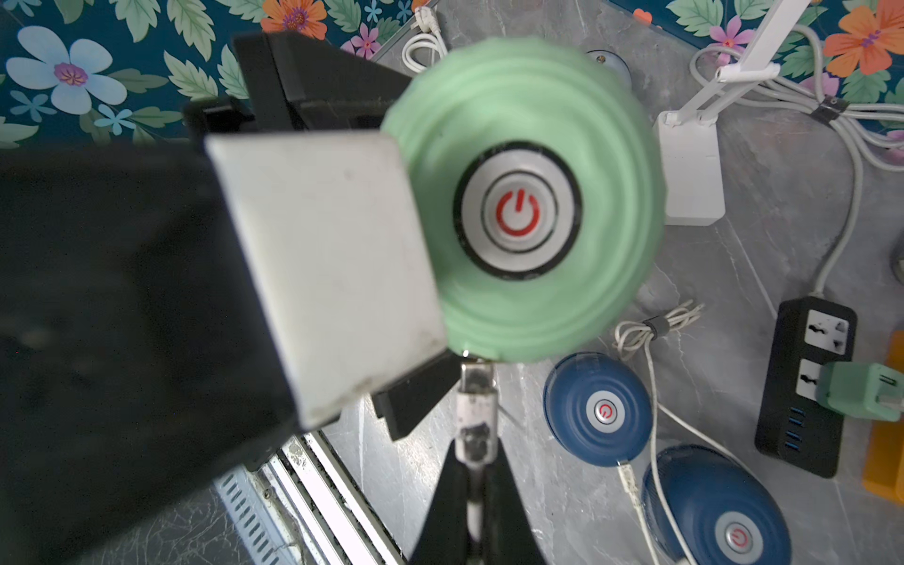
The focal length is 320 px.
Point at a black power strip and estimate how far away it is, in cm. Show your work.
Location: (798, 428)
Edges: (794, 465), (820, 298)
Size in pixels = √((820 - 794)² + (465 - 298)²) = 169 px
True size ≈ 15.8 cm
Depth = focal length × true size / size in pixels = 320 × 15.8 / 169 = 29.9 cm
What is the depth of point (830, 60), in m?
0.36
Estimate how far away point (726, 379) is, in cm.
34.6
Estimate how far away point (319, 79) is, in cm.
9.8
